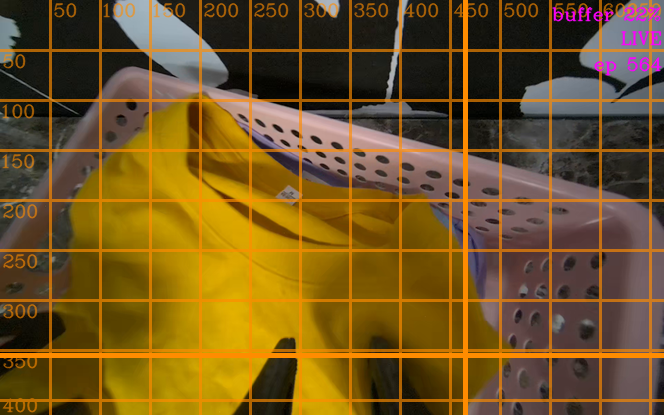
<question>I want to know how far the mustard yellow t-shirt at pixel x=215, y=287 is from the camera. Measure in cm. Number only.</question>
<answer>14.5</answer>
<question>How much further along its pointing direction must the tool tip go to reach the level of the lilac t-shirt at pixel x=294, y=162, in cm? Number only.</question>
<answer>11.6</answer>
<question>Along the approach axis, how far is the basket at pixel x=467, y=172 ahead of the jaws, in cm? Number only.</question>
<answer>5.2</answer>
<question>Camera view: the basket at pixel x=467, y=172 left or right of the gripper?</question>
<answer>right</answer>
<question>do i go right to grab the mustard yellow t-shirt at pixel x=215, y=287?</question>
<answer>no</answer>
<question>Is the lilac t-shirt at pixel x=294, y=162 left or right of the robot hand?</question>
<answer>left</answer>
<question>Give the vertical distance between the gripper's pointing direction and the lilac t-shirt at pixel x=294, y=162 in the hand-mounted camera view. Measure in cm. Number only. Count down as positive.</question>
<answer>-4.0</answer>
